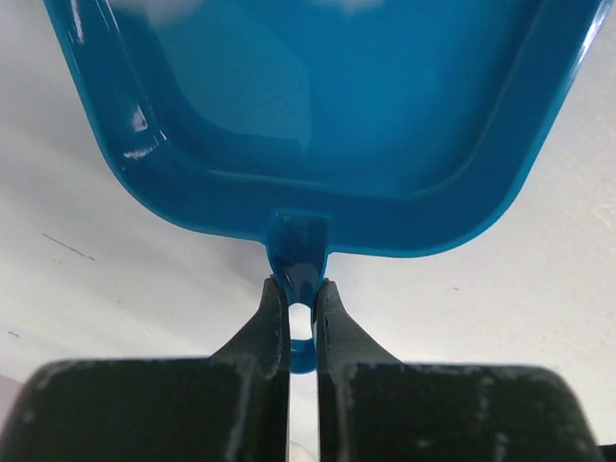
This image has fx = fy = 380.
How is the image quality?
Bright but slightly soft
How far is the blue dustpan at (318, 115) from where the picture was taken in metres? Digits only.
0.112
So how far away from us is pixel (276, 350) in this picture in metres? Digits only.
0.077
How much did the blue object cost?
I can't tell its price from the photo.
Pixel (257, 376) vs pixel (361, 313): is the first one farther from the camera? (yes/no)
no
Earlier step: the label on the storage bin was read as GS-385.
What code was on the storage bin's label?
The storage bin's label read GS-385.
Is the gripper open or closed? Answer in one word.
Closed
